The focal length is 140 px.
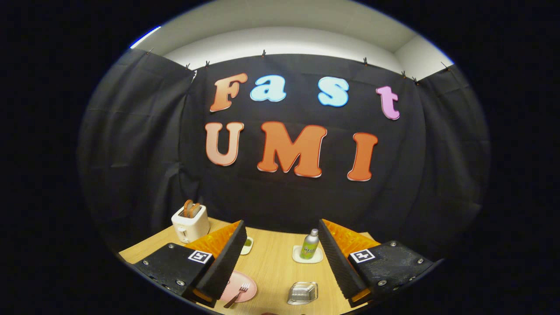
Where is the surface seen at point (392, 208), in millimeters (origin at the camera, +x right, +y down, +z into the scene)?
(724, 349, 710)

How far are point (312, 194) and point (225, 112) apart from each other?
0.796 m

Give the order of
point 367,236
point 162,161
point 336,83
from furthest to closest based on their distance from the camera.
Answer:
point 162,161 > point 336,83 > point 367,236

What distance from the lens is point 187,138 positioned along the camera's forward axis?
2.893ft

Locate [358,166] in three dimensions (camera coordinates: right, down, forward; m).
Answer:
(0.421, 0.020, 0.729)

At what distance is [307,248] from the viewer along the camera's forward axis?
45.2 cm

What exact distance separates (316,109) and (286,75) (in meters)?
0.324

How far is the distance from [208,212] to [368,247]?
3.836ft

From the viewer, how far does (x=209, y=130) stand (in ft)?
2.807

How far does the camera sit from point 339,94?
0.702 m

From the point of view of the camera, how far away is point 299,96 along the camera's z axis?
2.417ft

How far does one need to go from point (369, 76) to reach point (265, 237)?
1.292m

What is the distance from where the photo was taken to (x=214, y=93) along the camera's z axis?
818 mm

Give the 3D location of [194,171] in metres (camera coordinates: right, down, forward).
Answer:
(-0.674, 0.072, 0.938)

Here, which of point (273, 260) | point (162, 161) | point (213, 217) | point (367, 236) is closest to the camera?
point (273, 260)

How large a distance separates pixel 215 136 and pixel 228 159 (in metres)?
0.205

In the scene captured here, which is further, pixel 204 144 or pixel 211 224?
pixel 204 144

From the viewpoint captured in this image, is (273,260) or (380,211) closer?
(273,260)

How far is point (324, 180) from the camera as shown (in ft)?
2.513

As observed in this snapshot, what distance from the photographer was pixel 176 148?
2.831 ft

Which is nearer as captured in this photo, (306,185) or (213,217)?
(306,185)

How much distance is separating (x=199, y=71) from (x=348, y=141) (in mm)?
1301

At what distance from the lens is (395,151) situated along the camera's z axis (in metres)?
0.679
